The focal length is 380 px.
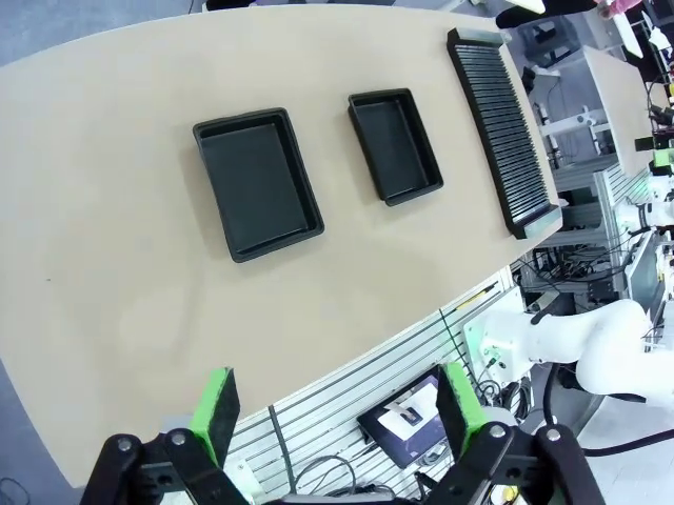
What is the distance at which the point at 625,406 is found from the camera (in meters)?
2.72

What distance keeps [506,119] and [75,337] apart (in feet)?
2.99

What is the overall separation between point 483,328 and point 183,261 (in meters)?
0.74

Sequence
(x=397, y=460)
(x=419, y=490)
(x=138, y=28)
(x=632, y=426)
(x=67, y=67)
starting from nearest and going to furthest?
(x=67, y=67) < (x=138, y=28) < (x=397, y=460) < (x=419, y=490) < (x=632, y=426)

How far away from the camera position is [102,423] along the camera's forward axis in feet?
1.31

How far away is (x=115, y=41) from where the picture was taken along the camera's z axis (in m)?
0.41

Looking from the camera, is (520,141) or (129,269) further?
(520,141)

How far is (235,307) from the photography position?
497 mm

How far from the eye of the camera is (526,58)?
2.52m

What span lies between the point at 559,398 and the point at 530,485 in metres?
3.26

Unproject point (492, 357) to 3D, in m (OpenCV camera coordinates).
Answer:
(0.389, 0.251, 0.873)

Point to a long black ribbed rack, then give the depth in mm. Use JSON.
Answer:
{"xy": [504, 126], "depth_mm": 763}

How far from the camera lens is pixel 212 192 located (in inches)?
19.17

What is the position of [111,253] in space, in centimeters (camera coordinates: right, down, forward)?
(-28.6, -0.5, 42.0)

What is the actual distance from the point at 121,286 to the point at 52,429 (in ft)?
0.75

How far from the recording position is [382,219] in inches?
24.30

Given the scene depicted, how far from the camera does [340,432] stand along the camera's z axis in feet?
2.37

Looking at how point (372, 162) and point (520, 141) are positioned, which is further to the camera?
point (520, 141)
